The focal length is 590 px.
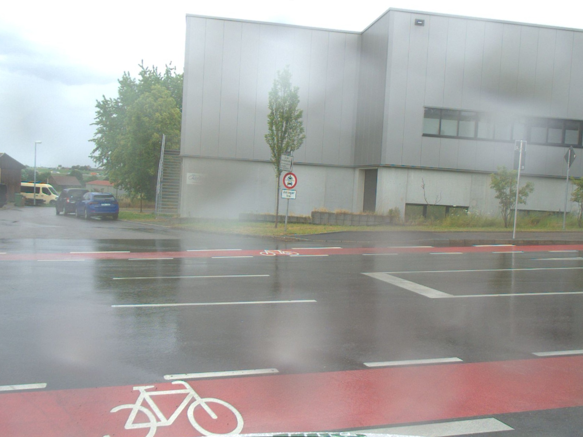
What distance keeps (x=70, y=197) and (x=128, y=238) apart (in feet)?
63.5

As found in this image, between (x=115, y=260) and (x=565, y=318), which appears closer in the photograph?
(x=565, y=318)

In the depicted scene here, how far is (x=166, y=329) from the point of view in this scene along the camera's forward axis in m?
7.05

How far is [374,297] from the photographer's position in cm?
950

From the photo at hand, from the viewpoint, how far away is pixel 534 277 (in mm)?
12140

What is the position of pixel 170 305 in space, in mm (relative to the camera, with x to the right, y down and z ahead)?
(-1719, 1181, 8362)

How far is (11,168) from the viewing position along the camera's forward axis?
58.7 metres

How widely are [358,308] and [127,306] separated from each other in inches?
129

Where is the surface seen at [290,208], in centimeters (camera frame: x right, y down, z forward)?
(-5, -57, 3422)

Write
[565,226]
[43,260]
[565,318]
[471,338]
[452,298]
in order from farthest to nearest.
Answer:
1. [565,226]
2. [43,260]
3. [452,298]
4. [565,318]
5. [471,338]

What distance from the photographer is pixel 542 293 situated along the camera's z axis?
10326mm

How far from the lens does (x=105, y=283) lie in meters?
10.2

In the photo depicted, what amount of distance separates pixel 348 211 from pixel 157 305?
21474 millimetres

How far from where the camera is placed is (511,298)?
9746 mm

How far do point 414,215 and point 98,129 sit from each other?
59375 millimetres

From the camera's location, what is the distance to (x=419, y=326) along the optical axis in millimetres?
7518

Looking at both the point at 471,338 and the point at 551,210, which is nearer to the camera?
the point at 471,338

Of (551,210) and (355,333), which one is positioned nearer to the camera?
(355,333)

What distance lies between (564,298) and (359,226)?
51.3ft

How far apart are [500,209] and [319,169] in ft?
36.9

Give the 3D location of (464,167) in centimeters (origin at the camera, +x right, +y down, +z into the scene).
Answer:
(893, -251, 3042)

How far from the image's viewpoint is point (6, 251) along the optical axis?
15109 millimetres

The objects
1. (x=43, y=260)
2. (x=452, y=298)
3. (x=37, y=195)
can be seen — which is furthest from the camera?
(x=37, y=195)
